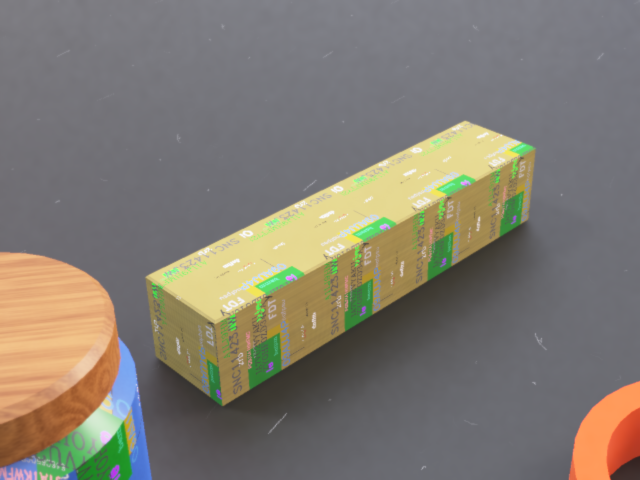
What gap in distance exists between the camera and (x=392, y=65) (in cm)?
63.9

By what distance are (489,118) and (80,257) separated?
0.247 m

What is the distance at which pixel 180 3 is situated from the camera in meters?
0.747

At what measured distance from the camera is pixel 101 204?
1.625 feet

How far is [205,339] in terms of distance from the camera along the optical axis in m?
0.356

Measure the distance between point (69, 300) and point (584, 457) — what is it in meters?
0.167

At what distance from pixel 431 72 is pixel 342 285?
10.79 inches

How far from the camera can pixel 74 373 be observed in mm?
212

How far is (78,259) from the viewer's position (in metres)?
0.453

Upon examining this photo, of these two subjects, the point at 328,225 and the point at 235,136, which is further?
the point at 235,136

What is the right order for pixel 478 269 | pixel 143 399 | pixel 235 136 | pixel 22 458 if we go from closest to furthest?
pixel 22 458
pixel 143 399
pixel 478 269
pixel 235 136

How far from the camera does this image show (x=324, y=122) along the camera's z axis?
22.43 inches

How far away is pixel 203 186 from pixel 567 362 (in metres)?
0.210

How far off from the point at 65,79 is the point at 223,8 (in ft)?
0.509

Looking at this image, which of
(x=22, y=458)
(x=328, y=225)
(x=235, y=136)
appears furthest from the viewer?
(x=235, y=136)

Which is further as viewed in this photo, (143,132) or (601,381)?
(143,132)

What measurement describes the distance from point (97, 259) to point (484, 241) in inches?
6.87

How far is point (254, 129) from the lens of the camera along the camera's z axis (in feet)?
1.849

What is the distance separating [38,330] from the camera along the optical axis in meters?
0.224

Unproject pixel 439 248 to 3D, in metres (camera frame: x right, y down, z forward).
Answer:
(0.051, 0.004, 0.430)

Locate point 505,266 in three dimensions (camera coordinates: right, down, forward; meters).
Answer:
(0.082, 0.012, 0.443)

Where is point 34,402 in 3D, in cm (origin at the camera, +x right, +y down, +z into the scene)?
(-5.8, 3.3, 20.5)

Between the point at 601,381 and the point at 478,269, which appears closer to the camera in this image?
the point at 601,381
